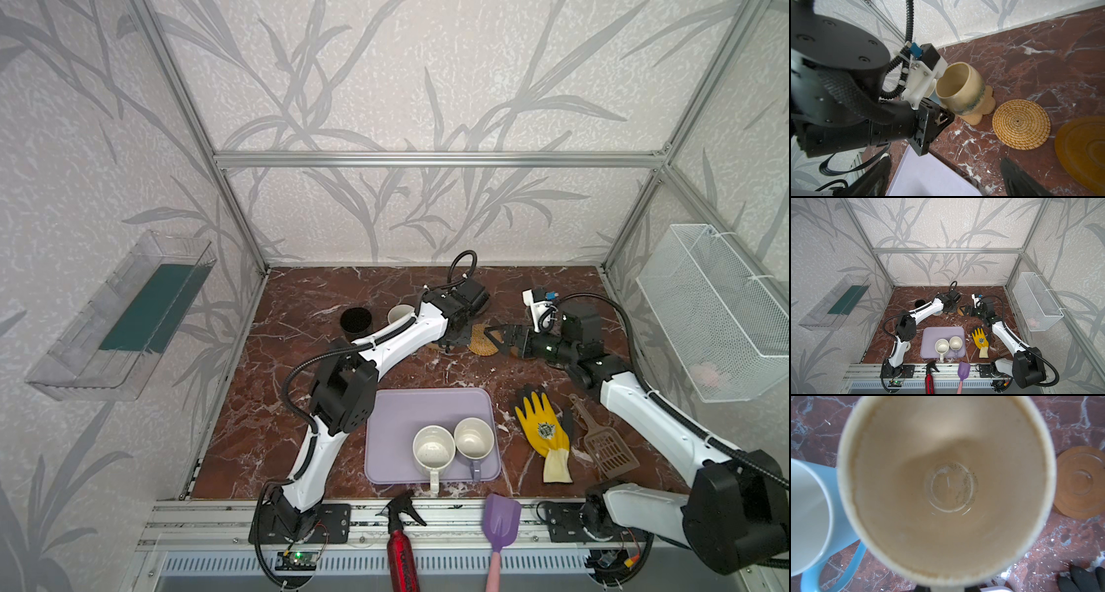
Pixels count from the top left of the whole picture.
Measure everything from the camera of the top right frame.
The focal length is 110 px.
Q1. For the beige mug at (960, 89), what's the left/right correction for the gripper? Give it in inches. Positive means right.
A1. +1.3

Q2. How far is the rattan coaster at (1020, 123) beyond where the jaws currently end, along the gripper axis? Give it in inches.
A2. 5.1

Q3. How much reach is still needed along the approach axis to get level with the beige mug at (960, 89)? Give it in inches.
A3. 4.6

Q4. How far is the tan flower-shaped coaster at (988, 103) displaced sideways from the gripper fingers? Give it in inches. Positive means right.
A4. +4.9

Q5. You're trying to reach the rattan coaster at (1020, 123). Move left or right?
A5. right

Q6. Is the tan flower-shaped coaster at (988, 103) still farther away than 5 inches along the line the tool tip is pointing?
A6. yep

